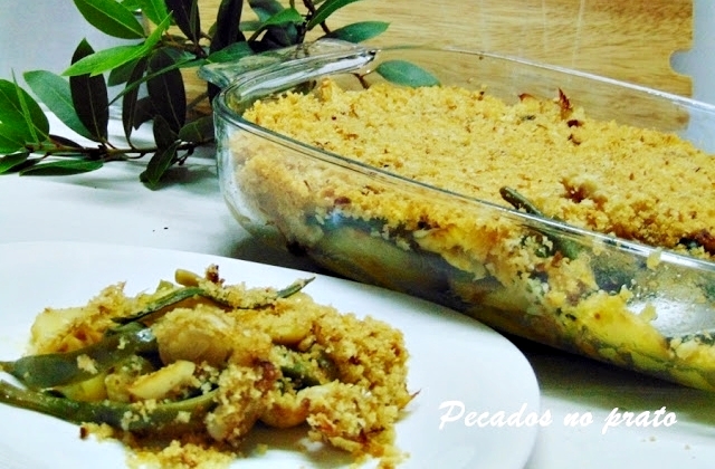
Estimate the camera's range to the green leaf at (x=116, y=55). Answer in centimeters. 71.4 cm
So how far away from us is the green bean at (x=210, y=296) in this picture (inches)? 21.4 in
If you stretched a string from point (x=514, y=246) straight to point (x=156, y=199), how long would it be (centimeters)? 28.2 cm
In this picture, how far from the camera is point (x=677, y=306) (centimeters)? 54.9 cm
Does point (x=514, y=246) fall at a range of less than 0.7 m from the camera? yes
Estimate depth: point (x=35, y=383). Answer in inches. 20.4 in
